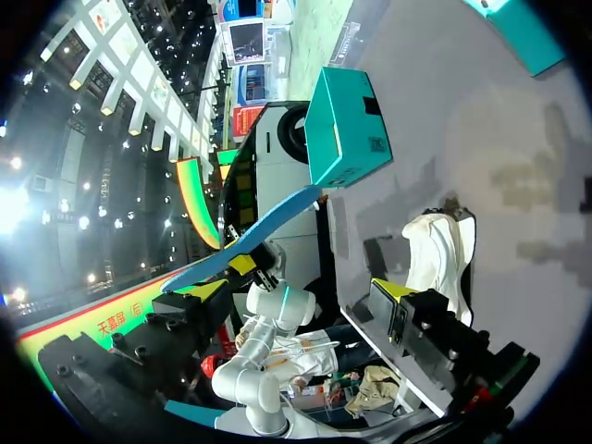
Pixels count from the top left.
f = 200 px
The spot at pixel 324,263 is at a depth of 278.1 centimetres.
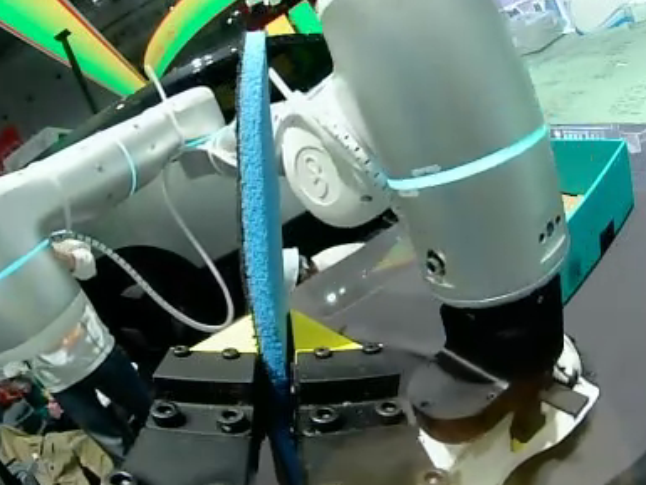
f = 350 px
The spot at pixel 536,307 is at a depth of 17.4 centimetres.
